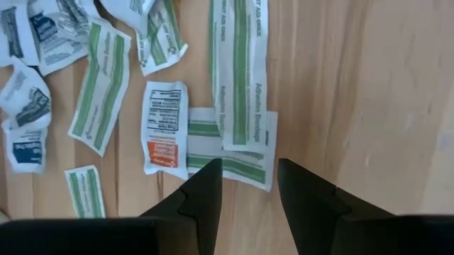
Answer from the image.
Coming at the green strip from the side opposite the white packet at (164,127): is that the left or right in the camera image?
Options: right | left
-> right
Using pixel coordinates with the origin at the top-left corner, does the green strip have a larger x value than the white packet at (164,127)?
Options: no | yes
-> yes
